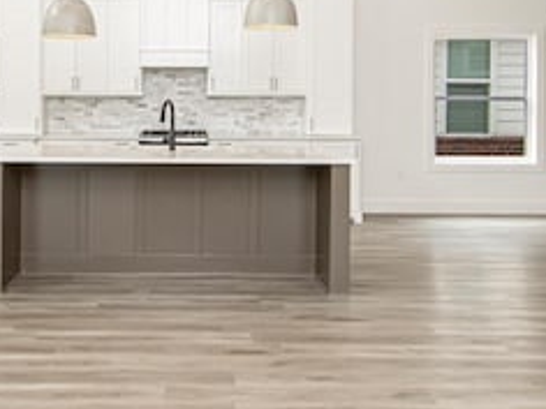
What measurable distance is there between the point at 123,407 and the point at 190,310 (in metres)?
1.57

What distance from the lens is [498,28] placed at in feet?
30.4

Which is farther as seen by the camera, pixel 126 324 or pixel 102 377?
pixel 126 324

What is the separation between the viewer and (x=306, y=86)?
8.71 metres

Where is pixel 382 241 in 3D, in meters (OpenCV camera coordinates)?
(0.90, 0.29, 7.60)

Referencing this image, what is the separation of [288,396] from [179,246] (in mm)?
2386

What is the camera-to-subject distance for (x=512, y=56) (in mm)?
13272

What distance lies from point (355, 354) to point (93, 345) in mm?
1242

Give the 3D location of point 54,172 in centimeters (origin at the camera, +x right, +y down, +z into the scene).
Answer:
(-147, -21, 583)

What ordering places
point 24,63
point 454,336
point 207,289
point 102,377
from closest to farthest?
point 102,377 → point 454,336 → point 207,289 → point 24,63

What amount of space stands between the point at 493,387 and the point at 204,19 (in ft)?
18.0

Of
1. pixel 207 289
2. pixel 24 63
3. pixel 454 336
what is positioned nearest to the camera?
pixel 454 336

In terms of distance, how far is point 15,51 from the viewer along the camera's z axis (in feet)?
27.4

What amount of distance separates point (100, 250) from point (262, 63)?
11.2ft

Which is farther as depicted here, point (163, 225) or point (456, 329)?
point (163, 225)

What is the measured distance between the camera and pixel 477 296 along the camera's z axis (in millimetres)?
5613

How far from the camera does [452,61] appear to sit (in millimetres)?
12048

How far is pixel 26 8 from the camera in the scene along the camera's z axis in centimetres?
833

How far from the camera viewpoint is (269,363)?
162 inches

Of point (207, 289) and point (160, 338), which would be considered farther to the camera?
point (207, 289)

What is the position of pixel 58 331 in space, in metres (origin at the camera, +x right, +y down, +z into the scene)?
(-1.10, 0.65, 4.52)

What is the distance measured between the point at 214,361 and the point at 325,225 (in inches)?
70.4

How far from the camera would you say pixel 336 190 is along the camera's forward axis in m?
5.46
